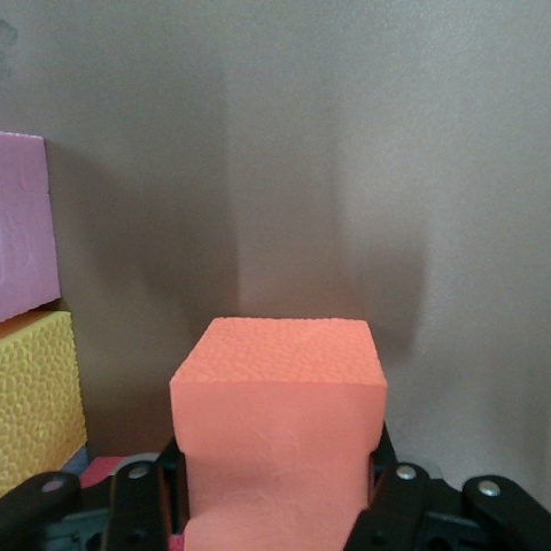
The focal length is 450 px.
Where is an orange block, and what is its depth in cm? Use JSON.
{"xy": [280, 398], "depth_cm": 11.9}
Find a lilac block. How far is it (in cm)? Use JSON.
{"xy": [0, 263], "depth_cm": 14.7}
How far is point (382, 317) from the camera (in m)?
0.174
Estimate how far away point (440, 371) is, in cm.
17.8
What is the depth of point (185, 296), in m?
0.177
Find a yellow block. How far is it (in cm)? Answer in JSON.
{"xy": [13, 406], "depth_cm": 14.9}
